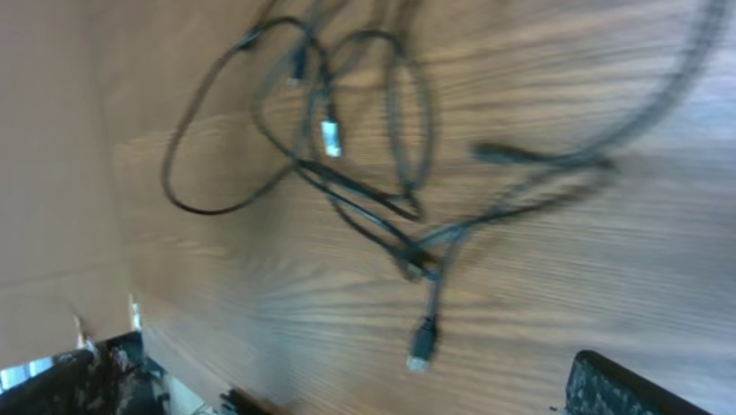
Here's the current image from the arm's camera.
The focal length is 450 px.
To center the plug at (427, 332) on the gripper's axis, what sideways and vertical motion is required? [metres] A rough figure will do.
It's 0.06 m right and 0.15 m down.
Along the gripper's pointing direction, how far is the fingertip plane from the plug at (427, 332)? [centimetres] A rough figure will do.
Roughly 19 cm ahead of the tips.
